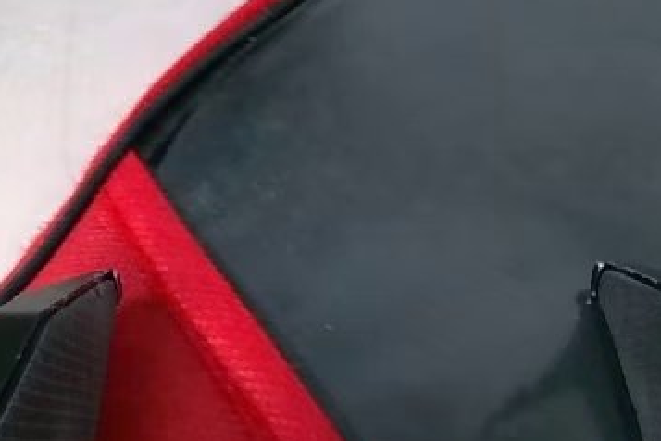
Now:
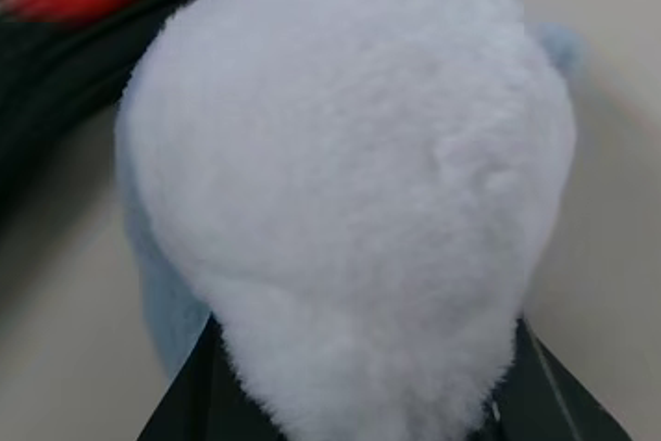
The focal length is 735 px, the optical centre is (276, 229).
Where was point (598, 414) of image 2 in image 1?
on the gripper
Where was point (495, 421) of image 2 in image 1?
on the gripper
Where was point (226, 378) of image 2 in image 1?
on the gripper
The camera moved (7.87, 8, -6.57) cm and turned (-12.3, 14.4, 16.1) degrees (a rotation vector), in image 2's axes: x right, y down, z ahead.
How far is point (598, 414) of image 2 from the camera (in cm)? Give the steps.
Match in image 1: it moves with the camera, so can't triangulate
Depth by eye ≈ 6.4 cm
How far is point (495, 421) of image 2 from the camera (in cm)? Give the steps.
Match in image 1: it moves with the camera, so can't triangulate
Depth by eye ≈ 6.2 cm
